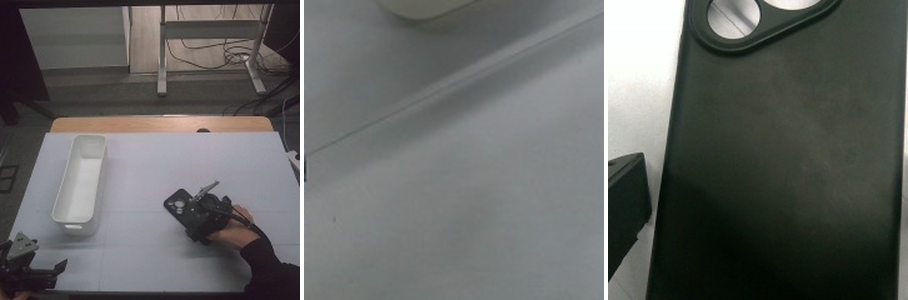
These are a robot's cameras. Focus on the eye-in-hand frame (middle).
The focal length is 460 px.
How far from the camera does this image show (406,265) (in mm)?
147

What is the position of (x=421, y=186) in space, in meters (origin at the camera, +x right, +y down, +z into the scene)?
(-0.011, 0.012, 0.155)

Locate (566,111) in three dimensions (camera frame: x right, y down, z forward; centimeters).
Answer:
(4.1, -1.4, 16.3)

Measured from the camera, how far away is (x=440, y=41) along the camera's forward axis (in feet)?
0.572

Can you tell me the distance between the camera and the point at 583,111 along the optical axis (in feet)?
0.534

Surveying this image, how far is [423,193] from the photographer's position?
0.155m

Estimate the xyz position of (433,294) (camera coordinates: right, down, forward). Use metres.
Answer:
(-0.006, 0.045, 0.144)

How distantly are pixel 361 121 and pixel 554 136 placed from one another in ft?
0.223

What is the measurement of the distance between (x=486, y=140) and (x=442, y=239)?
3.7 centimetres

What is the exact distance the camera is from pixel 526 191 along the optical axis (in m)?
0.154

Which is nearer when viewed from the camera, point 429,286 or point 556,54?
point 429,286

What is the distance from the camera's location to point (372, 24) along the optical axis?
17.8 cm

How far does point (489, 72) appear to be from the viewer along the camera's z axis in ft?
0.555

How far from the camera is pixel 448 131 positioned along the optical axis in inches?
6.37

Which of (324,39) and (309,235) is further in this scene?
(324,39)

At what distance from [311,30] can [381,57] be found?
1.17 inches

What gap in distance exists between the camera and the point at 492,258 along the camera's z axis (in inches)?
5.78

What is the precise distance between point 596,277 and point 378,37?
0.380 ft

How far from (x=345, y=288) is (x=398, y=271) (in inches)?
0.66

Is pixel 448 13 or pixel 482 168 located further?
pixel 448 13
